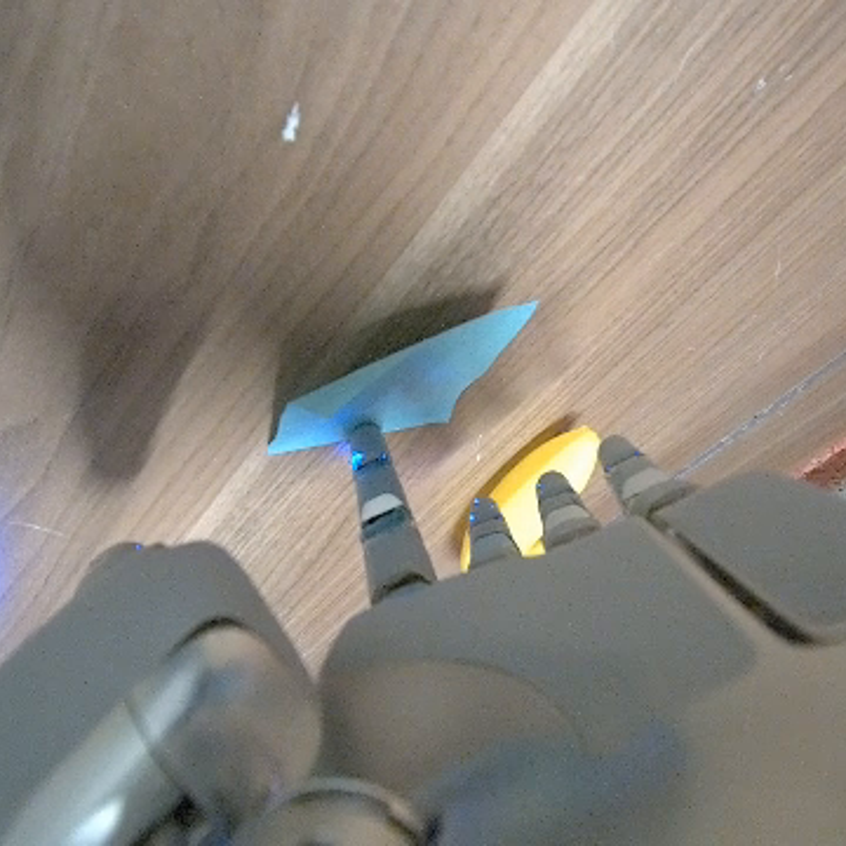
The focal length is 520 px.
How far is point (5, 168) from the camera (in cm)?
9.8
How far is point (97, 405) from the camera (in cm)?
14.7
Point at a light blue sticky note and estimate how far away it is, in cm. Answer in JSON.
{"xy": [400, 395], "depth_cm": 19.4}
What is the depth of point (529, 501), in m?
0.277
